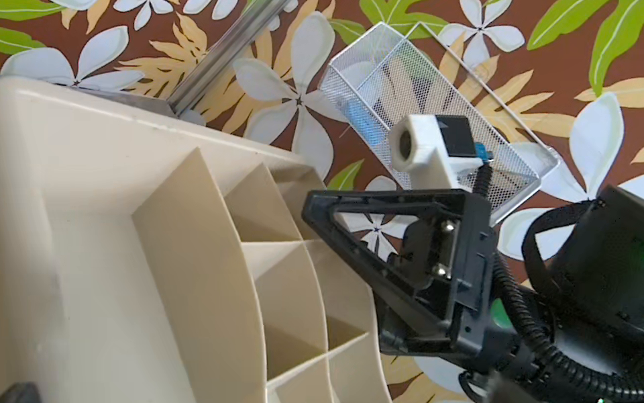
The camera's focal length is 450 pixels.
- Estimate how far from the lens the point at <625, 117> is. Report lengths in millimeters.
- Roughly 595 millimeters from the viewpoint.
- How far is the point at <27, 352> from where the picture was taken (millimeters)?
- Approximately 114 millimeters.
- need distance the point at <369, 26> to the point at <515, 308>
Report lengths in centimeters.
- Just about 53.2 centimeters.
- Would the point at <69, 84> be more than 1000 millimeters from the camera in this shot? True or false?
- False.
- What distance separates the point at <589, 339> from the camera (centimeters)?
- It's about 27.8 centimeters away.
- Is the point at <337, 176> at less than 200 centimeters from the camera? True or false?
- True.
